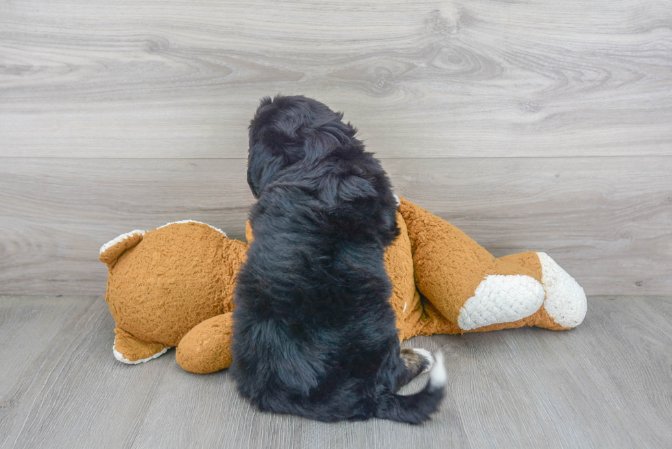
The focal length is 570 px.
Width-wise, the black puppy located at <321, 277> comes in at 12.7 cm.
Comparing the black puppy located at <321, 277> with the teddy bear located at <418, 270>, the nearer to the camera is the black puppy.
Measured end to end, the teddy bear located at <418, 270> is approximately 47.9 cm.
